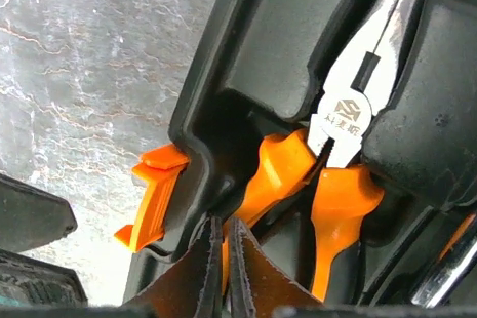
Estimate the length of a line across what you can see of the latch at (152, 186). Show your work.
True size ≈ 3.8 cm
Opposite edges: (130, 250), (168, 144)
Size in the image = √((168 − 130)² + (250 − 144)²) = 113 px
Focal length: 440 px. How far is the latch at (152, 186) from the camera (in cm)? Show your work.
Depth = focal length × true size / size in the image = 440 × 3.8 / 113 = 14.8 cm
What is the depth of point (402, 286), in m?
0.13
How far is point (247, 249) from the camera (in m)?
0.11
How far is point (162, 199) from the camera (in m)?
0.14
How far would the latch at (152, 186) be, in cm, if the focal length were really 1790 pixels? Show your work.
Depth = focal length × true size / size in the image = 1790 × 3.8 / 113 = 60.2 cm
